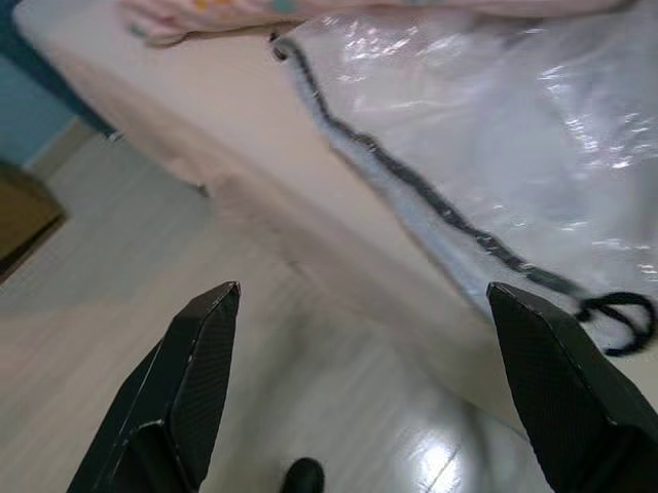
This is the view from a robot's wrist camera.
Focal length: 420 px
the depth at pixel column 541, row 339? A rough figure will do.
around 9 cm

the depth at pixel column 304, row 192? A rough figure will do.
around 39 cm

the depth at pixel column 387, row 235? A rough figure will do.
around 33 cm

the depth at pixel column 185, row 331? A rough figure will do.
around 8 cm

